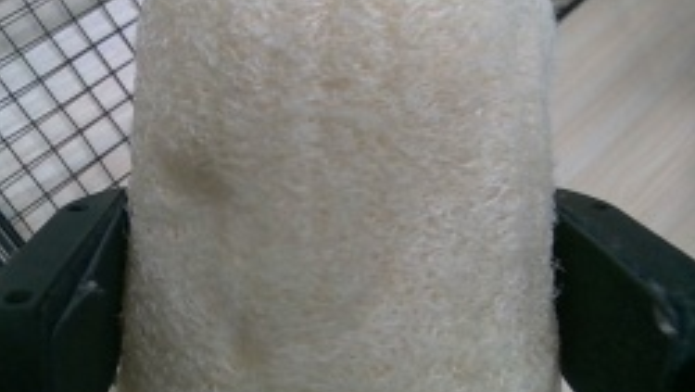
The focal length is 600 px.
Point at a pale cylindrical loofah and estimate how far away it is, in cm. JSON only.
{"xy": [340, 376], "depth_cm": 7.2}
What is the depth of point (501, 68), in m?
0.076
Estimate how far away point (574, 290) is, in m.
0.082
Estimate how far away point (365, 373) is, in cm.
7.2
